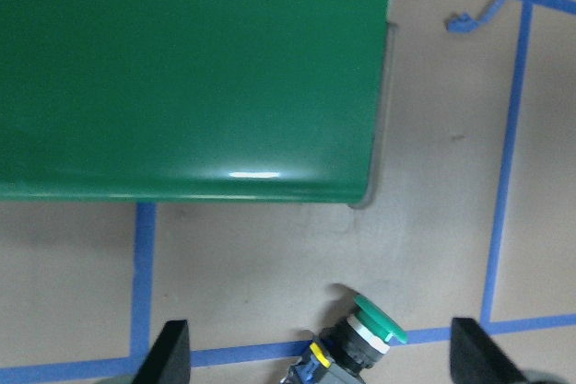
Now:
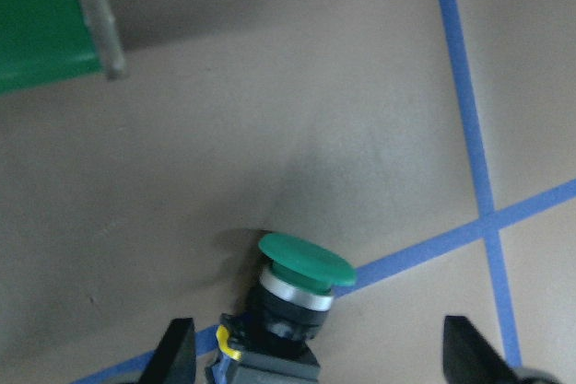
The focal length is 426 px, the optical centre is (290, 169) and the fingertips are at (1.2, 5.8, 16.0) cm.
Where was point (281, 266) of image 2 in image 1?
[366, 315]
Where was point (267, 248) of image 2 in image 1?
[359, 302]
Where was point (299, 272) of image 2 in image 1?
[378, 325]
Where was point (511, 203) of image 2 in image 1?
[503, 320]
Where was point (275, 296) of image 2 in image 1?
[356, 333]
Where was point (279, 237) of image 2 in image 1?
[364, 298]
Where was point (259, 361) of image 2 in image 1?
[336, 371]
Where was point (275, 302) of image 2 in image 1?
[355, 337]
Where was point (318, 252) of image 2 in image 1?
[384, 315]
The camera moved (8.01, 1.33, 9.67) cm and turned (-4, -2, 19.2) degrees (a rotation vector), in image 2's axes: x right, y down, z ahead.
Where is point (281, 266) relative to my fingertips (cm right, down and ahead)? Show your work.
In image 1: (366, 315)
Lens distortion: small
Corrected for the turn = (366, 315) rotated by (4, 2, -19.2) degrees = (418, 249)
Shift in x = 418 - 281 = 137 px
Pixels from centre = 418 - 290 = 128 px
Depth = (focal length × move right - pixels from centre × move ahead) / shift = (426 × 8.01 - 128 × 9.67) / 137 = (3412.26 - 1237.76) / 137 = 2174.5 / 137 = 15.9 cm
Right of the camera = (x - centre x) × depth / focal length = (281 - 290) × 15.9 / 426 = -0.3 cm
Down from the camera = (y - centre y) × depth / focal length = (266 - 169) × 15.9 / 426 = 3.6 cm
Offset = (right, down, depth) - fingertips = (-0.3, 3.6, 15.9) - (1.2, 5.8, 16.0) = (-1.5, -2.2, -0.1) cm
Would the fingertips close on that exact spot? no
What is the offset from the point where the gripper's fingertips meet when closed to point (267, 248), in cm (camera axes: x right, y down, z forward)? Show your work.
In image 1: (359, 302)
Lens distortion: small
Corrected for the turn = (359, 302) rotated by (4, 2, -19.2) degrees = (408, 239)
Shift in x = 408 - 267 = 141 px
Pixels from centre = 408 - 290 = 118 px
Depth = (focal length × move right - pixels from centre × move ahead) / shift = (426 × 8.01 - 118 × 9.67) / 141 = (3412.26 - 1141.06) / 141 = 2271.2 / 141 = 16.1 cm
Right of the camera = (x - centre x) × depth / focal length = (267 - 290) × 16.1 / 426 = -0.9 cm
Down from the camera = (y - centre y) × depth / focal length = (248 - 169) × 16.1 / 426 = 3.0 cm
Offset = (right, down, depth) - fingertips = (-0.9, 3.0, 16.1) - (1.2, 5.8, 16.0) = (-2.1, -2.8, 0.1) cm
Would the fingertips close on that exact spot? no
